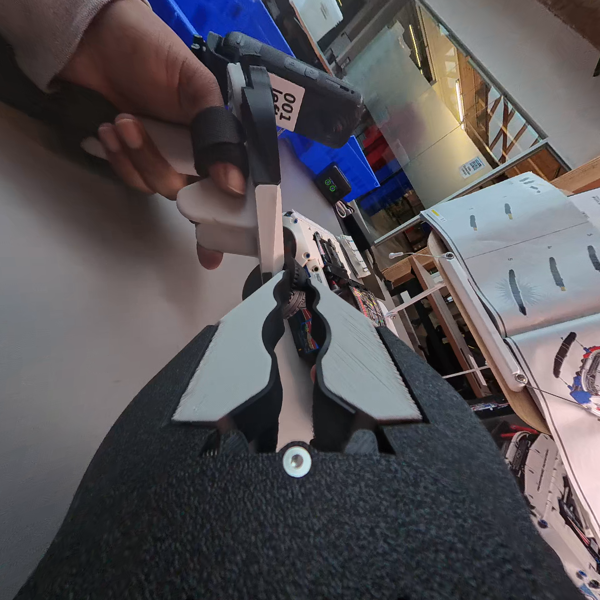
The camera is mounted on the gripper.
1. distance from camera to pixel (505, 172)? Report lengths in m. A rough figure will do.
Approx. 3.59 m
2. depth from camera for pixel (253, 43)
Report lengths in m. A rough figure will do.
Approx. 0.18 m
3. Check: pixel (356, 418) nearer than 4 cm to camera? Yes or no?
No
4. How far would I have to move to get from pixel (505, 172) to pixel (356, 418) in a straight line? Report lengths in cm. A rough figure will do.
Approx. 493 cm
